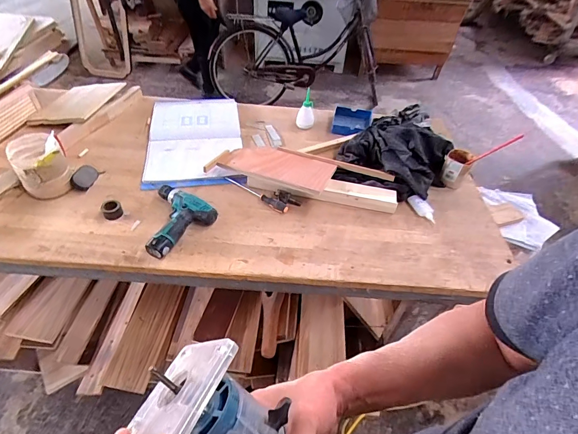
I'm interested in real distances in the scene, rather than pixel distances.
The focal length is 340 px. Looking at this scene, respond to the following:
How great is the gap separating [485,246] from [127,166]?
3.363 ft

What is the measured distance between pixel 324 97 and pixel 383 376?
2.71 m

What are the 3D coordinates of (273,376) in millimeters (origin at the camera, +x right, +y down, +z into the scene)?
(-55, 555, 1198)

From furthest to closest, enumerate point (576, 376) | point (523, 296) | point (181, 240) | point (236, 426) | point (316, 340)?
1. point (316, 340)
2. point (181, 240)
3. point (523, 296)
4. point (236, 426)
5. point (576, 376)

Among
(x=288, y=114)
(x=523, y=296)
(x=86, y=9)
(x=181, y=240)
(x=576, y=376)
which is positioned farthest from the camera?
(x=86, y=9)

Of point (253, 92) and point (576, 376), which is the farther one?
point (253, 92)

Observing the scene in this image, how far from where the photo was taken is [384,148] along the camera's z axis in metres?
1.06

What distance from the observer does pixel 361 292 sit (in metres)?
0.84

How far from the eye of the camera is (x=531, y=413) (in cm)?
23.6

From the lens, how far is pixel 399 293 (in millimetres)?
826

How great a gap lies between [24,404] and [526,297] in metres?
1.60

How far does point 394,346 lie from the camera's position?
393mm

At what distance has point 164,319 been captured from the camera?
1076mm

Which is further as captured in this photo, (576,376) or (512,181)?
(512,181)

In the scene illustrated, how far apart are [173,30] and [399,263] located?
8.145 feet

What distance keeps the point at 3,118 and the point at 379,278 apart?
113.8 centimetres

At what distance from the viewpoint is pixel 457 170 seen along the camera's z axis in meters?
1.02

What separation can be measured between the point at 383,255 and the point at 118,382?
79.1 cm

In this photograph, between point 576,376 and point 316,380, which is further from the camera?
point 316,380

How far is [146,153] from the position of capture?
105.2 cm

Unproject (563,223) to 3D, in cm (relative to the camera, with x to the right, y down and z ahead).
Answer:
(167.5, 3.8, 209.8)

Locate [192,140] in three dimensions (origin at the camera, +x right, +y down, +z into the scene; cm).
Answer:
(-30.8, -24.5, 109.6)

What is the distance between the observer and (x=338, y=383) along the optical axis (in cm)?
35.5
